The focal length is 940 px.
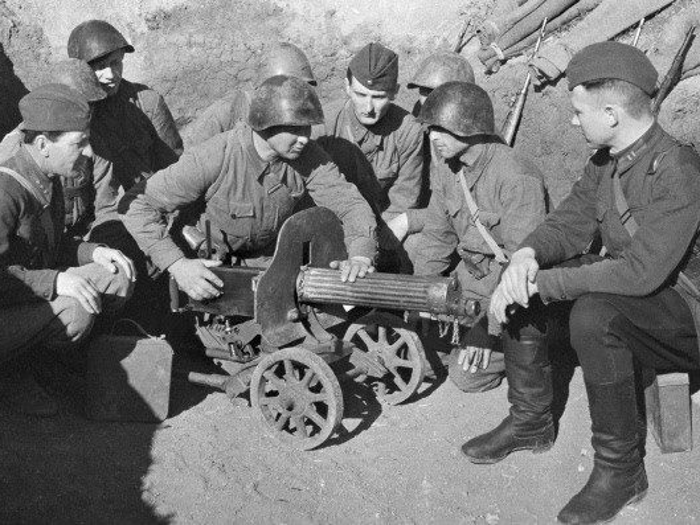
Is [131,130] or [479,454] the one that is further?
[131,130]

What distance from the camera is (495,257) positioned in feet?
19.3

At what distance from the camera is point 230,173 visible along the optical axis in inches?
235

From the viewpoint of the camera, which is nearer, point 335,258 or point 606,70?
point 606,70

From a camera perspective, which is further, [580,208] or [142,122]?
[142,122]

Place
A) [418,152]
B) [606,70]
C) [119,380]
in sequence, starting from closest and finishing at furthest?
[606,70]
[119,380]
[418,152]

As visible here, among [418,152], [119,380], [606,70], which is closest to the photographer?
[606,70]

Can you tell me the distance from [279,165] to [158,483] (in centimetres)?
214

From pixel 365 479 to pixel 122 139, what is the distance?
3.77 m

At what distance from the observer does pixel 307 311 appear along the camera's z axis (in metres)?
5.71

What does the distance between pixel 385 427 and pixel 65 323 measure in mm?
2062

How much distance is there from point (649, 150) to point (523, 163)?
1.11 metres

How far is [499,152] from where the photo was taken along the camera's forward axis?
5.91 metres

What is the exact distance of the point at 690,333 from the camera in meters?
5.02

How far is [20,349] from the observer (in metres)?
5.48

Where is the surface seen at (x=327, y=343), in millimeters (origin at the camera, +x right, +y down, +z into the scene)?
(-135, 485, 5659)

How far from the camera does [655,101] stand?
659cm

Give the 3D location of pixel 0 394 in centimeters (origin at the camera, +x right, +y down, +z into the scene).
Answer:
(-208, 79, 558)

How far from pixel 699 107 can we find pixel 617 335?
2403 millimetres

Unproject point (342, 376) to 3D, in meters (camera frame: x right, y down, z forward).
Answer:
(-0.05, 0.71, 5.87)

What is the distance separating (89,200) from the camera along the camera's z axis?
23.3 feet

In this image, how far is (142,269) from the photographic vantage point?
7.23 meters

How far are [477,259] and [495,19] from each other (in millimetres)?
3439
